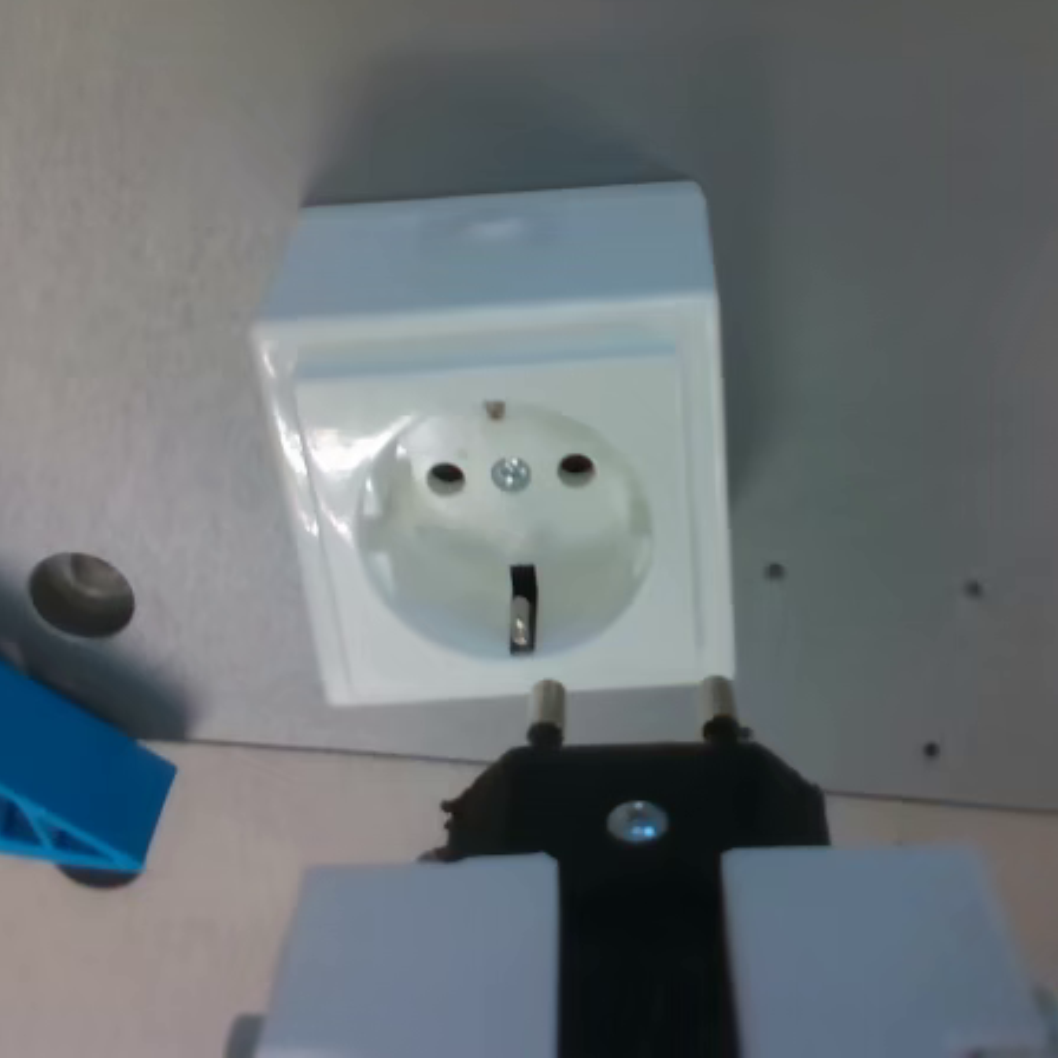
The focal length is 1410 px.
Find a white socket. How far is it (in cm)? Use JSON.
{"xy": [492, 367], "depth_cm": 18.4}
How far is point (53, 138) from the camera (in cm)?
22.1
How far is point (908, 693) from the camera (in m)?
0.270
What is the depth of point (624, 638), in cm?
20.2
